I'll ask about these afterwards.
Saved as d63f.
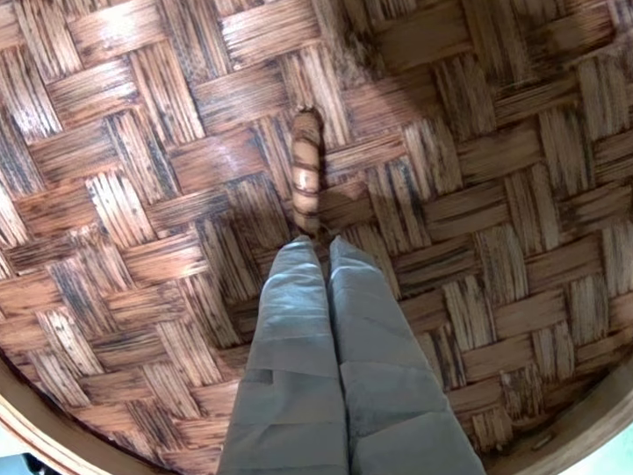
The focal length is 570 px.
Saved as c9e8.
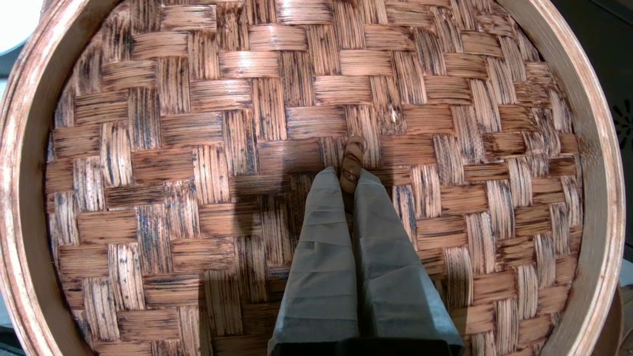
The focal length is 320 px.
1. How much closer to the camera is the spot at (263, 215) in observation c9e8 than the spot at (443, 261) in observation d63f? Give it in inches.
1.5 inches.
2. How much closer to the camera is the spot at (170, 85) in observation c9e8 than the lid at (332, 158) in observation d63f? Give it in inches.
1.0 inches.
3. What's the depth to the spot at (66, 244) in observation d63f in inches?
Roughly 6.7 inches.
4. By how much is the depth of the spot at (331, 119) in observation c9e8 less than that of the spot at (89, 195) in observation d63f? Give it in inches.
0.9 inches.
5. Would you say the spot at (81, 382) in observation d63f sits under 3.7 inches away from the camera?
No.
